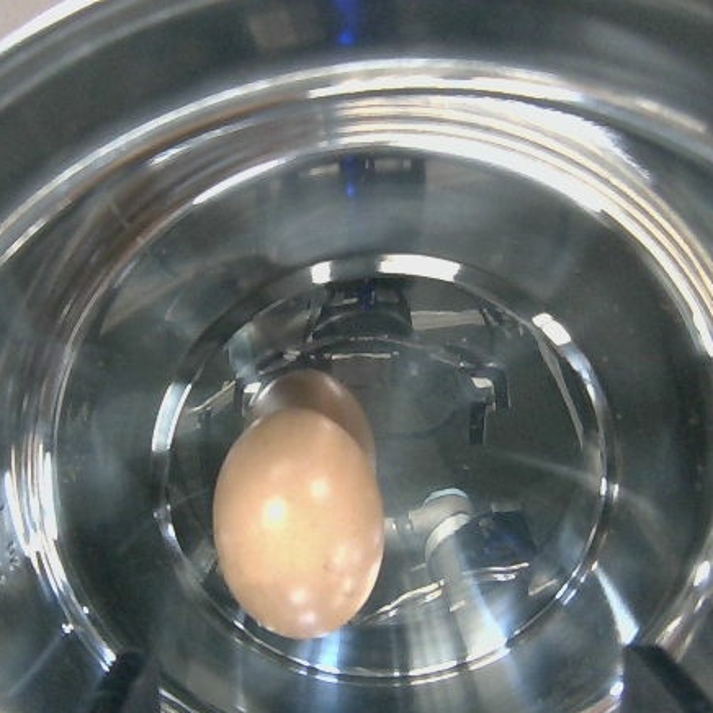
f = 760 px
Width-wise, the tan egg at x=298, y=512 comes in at 4.2 centimetres.
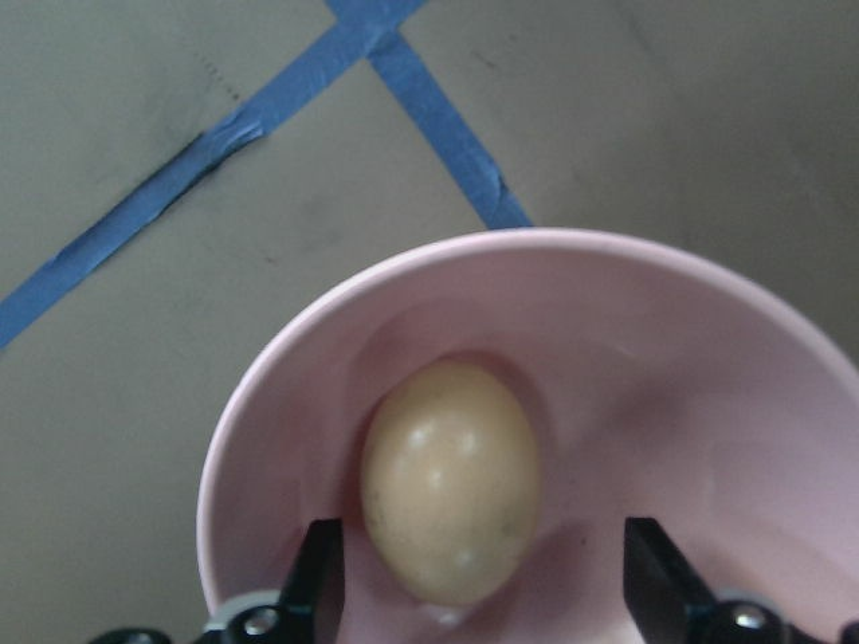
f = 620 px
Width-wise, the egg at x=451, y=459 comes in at 4.2 centimetres.
